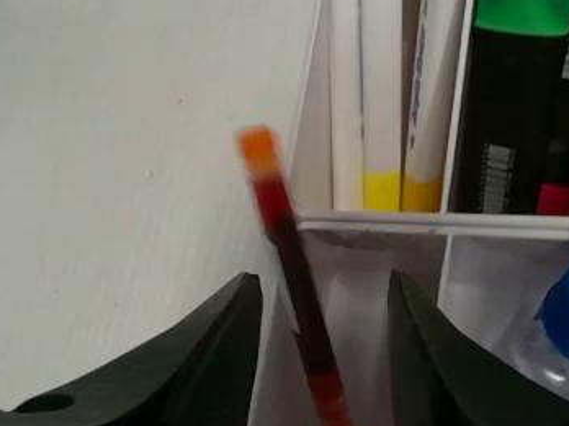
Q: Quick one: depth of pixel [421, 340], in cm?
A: 10.1 cm.
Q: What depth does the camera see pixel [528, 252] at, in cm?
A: 14.5 cm.
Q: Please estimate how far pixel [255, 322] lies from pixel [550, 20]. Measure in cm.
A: 11.3 cm.
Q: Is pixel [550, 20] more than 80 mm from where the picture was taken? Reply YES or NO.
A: YES.
